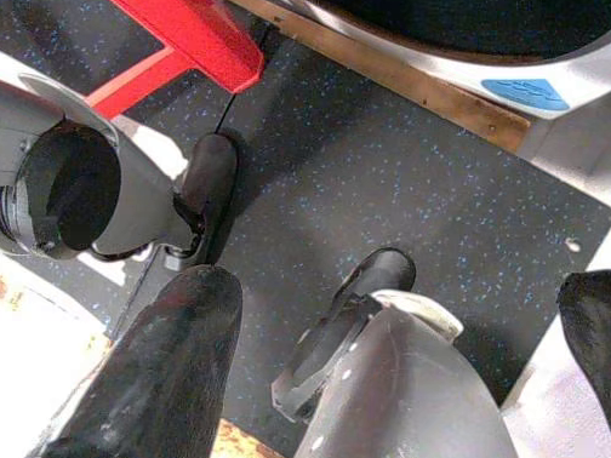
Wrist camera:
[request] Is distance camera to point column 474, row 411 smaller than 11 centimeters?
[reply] No.
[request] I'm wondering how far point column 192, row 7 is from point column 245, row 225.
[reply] Approximately 265 millimeters.
